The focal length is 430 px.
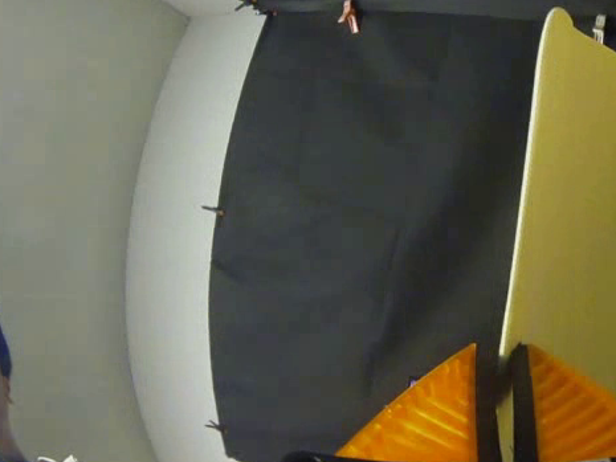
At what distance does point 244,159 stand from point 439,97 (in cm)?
78.8

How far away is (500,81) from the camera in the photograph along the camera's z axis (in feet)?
3.129

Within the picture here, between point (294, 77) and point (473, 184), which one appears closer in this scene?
point (473, 184)

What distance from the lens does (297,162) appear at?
1.415m

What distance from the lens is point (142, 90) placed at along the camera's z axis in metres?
2.352

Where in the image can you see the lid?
(598, 208)

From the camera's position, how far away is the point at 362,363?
47.97 inches

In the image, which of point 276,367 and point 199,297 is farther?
point 199,297

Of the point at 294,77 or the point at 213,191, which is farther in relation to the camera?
the point at 213,191

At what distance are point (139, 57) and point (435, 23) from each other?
192.6 centimetres

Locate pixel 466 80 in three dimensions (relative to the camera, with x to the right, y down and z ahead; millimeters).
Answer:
(399, -457, 1021)

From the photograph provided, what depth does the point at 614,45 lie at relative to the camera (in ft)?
2.331

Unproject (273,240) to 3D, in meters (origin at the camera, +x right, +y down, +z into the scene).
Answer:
(-0.117, 0.037, 1.457)

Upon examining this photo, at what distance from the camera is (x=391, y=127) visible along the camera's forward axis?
1.181 m

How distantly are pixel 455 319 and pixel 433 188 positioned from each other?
0.390m

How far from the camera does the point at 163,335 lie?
2.065 m

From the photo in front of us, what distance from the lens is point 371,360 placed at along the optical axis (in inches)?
47.17

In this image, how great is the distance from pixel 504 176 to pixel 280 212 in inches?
29.61
